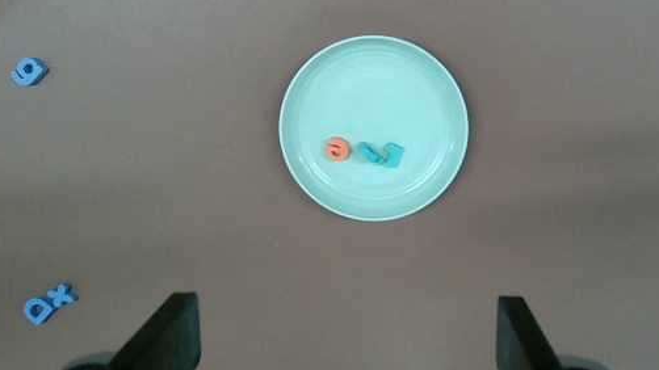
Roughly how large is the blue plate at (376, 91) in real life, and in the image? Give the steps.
Physical size ≈ 19.7 cm
Opposite edges: (280, 127), (467, 127)
Apparent size = 467 - 280 = 187 px
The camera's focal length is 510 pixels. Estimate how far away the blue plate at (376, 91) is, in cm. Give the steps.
Distance from the camera = focal length * physical size / apparent size = 510 * 19.7 / 187 = 53.7 cm
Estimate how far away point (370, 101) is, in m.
0.548
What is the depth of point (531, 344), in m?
0.119
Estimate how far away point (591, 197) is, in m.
0.564
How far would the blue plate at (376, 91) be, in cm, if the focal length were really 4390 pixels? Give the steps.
Distance from the camera = focal length * physical size / apparent size = 4390 * 19.7 / 187 = 462.5 cm
